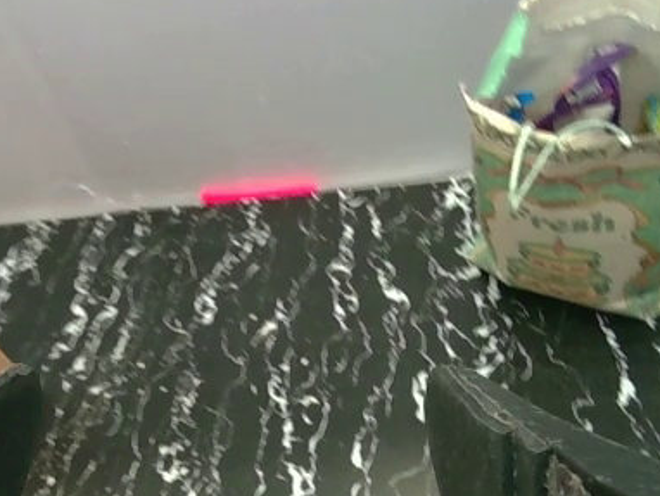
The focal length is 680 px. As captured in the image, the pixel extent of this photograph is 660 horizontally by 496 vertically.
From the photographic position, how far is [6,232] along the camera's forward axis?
0.958 m

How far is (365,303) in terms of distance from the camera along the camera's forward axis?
73.2 cm

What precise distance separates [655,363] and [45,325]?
2.186 ft

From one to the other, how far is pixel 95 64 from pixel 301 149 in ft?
0.873

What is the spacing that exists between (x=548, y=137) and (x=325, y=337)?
1.039 feet

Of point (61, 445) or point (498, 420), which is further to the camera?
point (61, 445)

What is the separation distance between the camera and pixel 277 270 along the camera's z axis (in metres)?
0.791

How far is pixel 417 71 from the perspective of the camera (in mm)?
776

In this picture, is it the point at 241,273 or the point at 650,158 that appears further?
the point at 241,273

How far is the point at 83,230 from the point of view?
36.20 inches

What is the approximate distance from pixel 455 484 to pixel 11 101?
0.868 metres

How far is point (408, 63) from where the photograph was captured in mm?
770

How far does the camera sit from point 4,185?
0.955 metres

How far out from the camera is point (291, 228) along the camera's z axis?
2.739ft

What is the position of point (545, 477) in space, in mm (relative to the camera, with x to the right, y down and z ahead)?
(29, 31, 92)

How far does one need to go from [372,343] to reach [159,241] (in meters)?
0.335

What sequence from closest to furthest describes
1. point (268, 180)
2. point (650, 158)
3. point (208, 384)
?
point (650, 158)
point (208, 384)
point (268, 180)

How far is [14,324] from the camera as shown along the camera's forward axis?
823 millimetres

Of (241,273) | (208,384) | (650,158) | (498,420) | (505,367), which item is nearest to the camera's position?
(498,420)

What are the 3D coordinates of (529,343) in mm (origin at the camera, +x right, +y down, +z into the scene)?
(189, 91, 658)

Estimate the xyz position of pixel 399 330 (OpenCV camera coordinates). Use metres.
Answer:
(0.070, 0.085, 0.698)

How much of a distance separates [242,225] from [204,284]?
100mm

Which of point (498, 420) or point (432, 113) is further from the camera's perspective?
point (432, 113)
